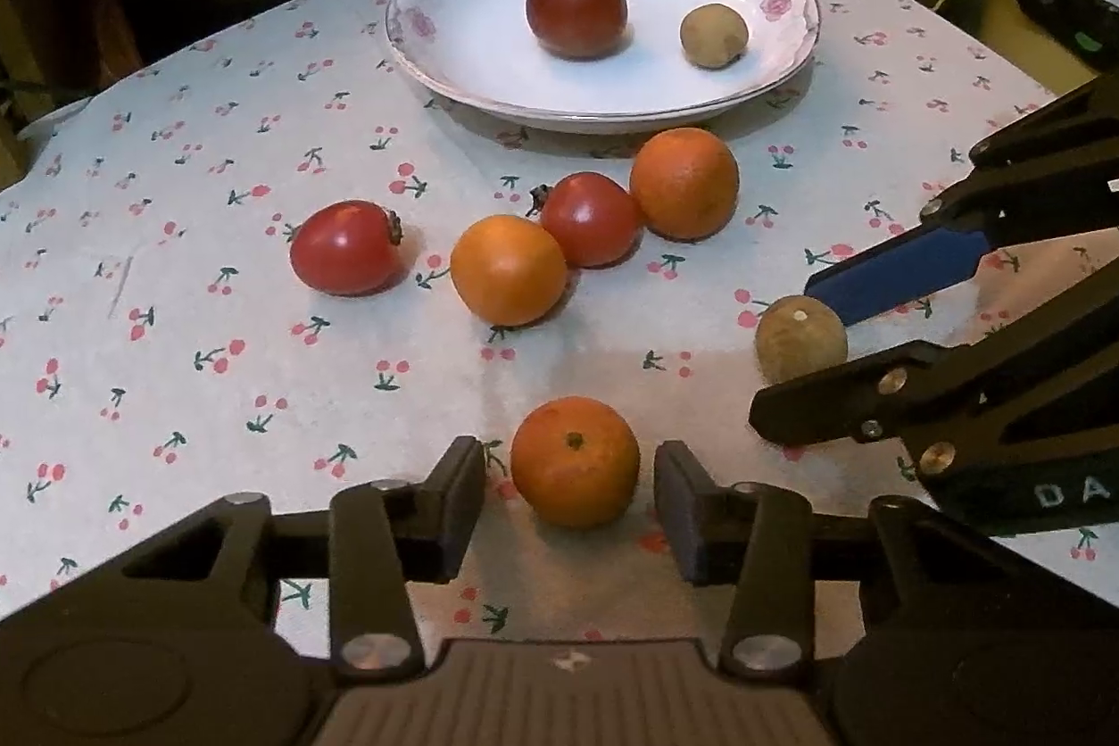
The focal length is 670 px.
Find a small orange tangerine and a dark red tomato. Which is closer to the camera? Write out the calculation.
Small orange tangerine: pixel (574, 462), depth ≈ 14.5 cm
Dark red tomato: pixel (576, 7), depth ≈ 24.3 cm
Depths: 14.5 < 24.3
Closer to the camera: small orange tangerine
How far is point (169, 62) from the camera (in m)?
0.308
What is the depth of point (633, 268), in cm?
20.6
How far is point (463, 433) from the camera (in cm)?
17.5
